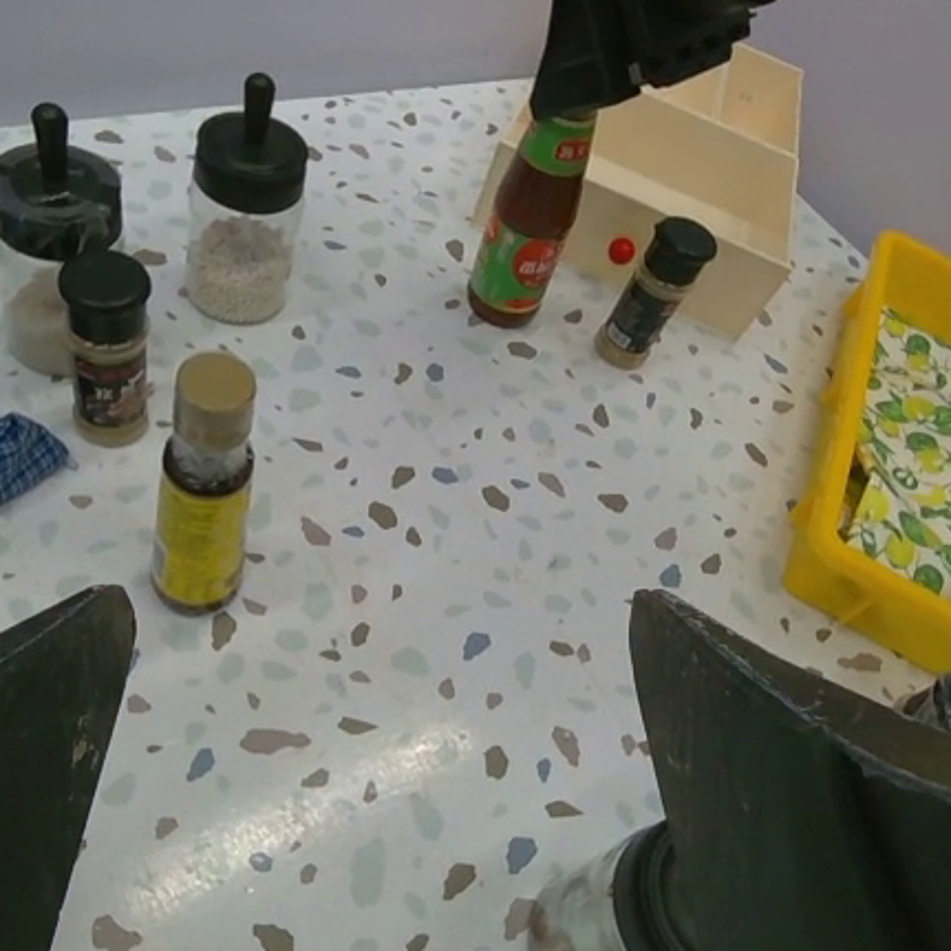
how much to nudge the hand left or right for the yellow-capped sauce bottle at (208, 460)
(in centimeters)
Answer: left by 7.4
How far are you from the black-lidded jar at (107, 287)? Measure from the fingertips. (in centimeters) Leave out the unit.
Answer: 29.5
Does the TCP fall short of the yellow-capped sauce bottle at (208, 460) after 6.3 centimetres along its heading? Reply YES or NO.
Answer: YES.
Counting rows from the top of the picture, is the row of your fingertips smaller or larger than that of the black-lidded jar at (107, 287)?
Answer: Larger.
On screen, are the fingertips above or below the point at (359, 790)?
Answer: Above.
